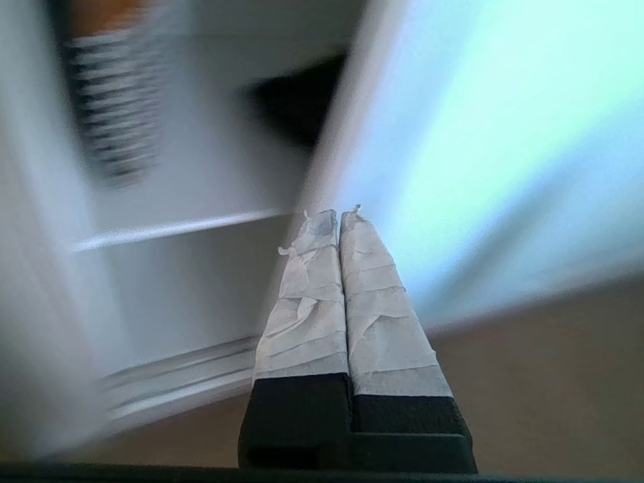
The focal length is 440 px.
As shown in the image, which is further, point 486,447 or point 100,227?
point 486,447

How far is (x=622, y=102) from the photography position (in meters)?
0.631

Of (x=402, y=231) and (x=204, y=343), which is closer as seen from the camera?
(x=402, y=231)

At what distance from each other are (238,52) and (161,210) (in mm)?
487

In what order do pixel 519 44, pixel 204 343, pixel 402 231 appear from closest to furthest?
pixel 519 44
pixel 402 231
pixel 204 343

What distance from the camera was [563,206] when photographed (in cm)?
84.3

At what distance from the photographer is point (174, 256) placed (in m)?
1.126

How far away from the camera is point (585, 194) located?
83.7 centimetres

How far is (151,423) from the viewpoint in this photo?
2.865 feet

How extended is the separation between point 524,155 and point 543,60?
16.3 cm

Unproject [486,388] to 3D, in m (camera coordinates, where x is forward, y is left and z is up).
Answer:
(1.210, -0.444, -0.402)

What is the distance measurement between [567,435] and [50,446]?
1223 mm

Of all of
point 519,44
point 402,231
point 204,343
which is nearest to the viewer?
point 519,44

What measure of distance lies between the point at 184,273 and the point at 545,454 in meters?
1.025

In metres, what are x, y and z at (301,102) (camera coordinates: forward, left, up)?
(0.721, 0.035, 0.228)

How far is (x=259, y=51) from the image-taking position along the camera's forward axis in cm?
95.7

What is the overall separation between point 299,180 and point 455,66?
33.2 centimetres

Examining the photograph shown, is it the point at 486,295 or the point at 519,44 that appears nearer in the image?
the point at 519,44

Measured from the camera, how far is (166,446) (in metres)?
0.905

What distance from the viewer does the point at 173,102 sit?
30.36 inches

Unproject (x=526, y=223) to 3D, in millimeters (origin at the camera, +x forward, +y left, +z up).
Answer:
(832, -376, 34)

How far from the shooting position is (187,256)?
1136 millimetres

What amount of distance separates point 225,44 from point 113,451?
0.896 meters
